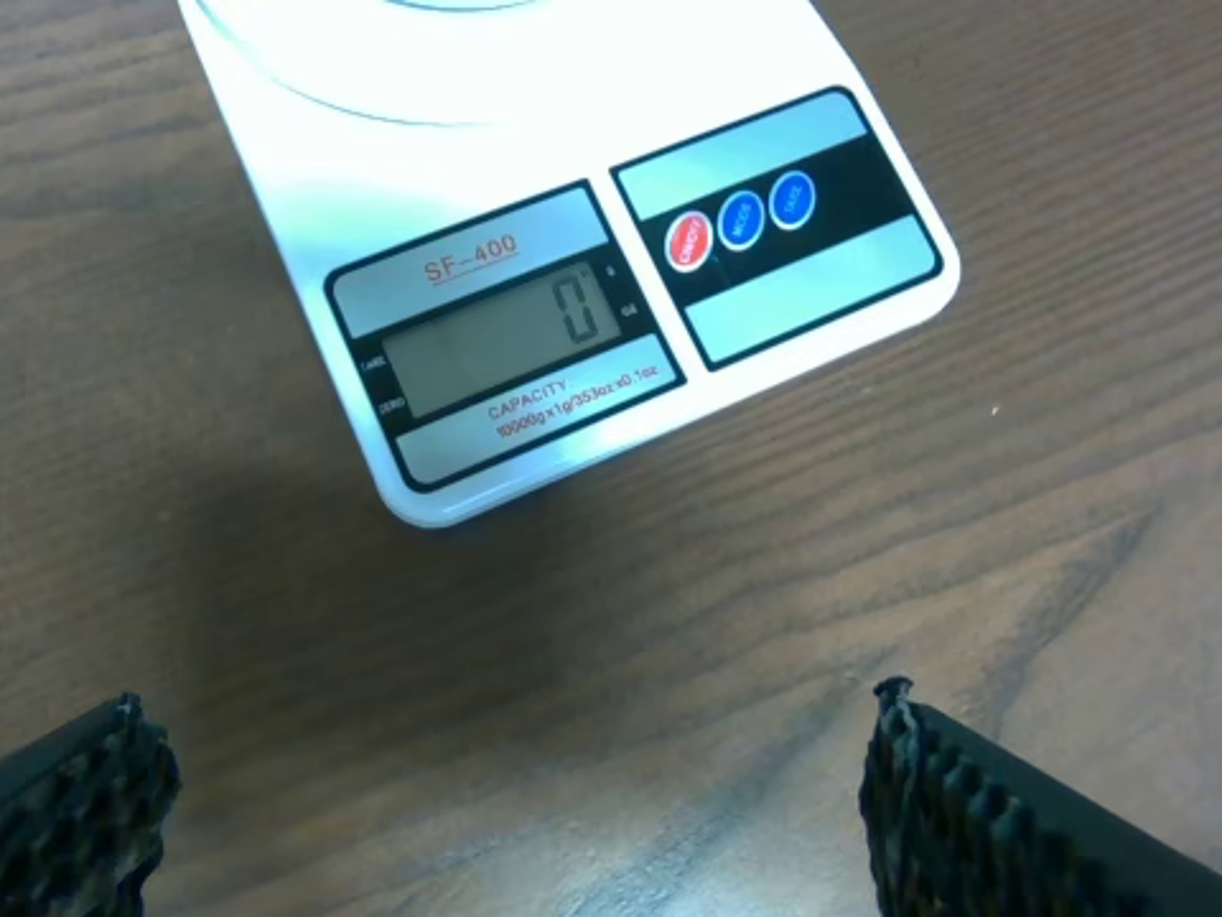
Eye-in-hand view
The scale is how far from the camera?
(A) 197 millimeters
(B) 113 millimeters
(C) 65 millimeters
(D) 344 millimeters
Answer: A
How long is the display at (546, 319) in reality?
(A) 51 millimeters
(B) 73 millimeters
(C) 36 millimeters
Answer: A
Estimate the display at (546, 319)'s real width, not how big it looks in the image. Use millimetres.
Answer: 19 millimeters
